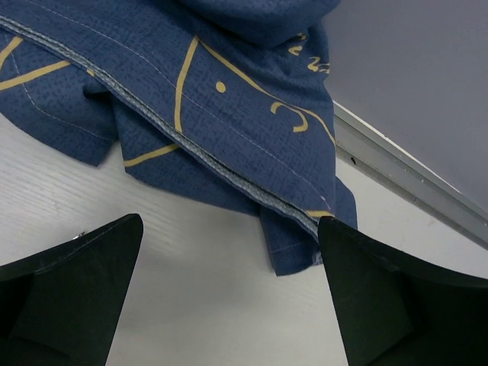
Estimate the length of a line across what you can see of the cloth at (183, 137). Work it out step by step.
True size ≈ 19.5 cm
Edges: (34, 137), (333, 137)
Size in the image = 333 − 34 = 299 px
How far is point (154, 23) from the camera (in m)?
0.173
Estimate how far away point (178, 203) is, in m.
0.220
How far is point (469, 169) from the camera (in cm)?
30.8
